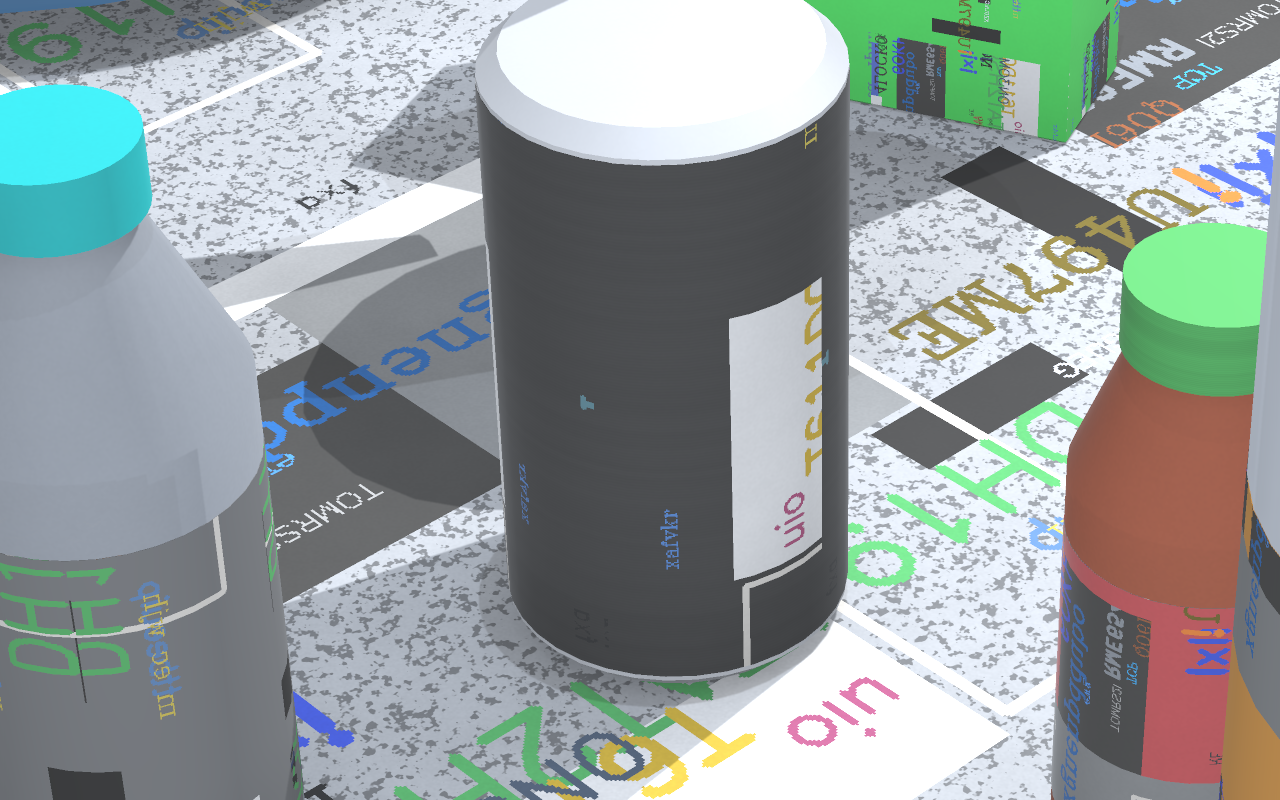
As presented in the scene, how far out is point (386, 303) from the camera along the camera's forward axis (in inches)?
30.79

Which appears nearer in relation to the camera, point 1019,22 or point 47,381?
point 47,381

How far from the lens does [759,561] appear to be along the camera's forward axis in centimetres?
65.6

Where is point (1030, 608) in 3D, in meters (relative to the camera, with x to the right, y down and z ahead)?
(0.075, 0.040, 0.689)

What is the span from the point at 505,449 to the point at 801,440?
5.7 centimetres

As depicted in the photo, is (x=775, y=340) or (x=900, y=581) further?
(x=900, y=581)

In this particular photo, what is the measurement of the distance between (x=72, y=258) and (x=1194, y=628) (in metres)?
0.188

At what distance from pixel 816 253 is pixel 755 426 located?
3.4 centimetres

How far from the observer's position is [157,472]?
557mm

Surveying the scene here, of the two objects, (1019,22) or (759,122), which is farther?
(1019,22)

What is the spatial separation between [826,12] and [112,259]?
318mm

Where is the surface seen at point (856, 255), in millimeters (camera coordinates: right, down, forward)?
(48, -32, 792)

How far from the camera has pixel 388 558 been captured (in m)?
0.708

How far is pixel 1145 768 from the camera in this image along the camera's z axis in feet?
1.948

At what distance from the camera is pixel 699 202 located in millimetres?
607

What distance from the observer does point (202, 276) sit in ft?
2.602

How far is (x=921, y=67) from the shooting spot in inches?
32.77
